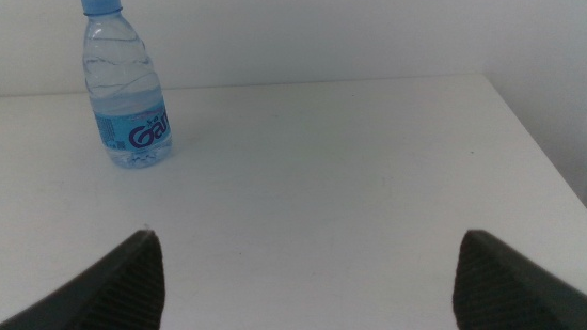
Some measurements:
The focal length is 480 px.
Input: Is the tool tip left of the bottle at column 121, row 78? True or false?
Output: False
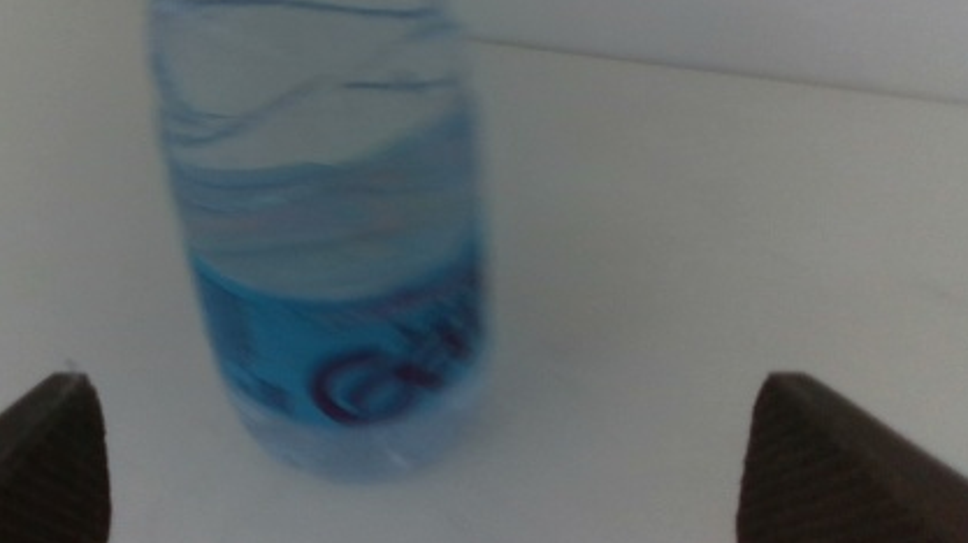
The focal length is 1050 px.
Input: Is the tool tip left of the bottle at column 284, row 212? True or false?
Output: False
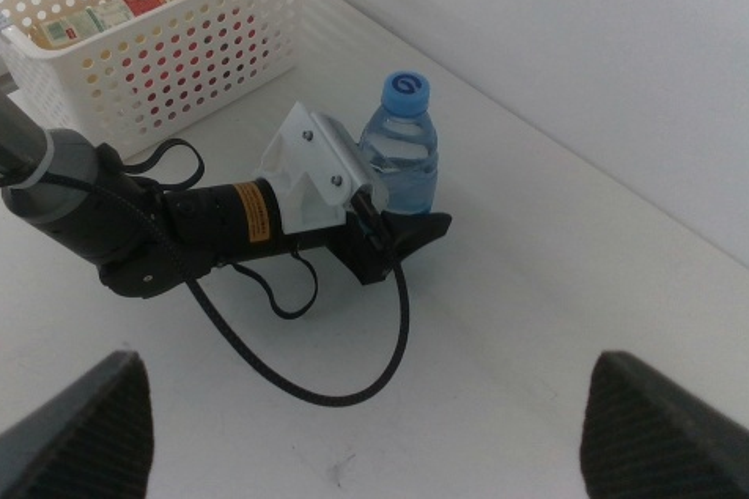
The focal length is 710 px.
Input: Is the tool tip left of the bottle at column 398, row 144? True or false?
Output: True
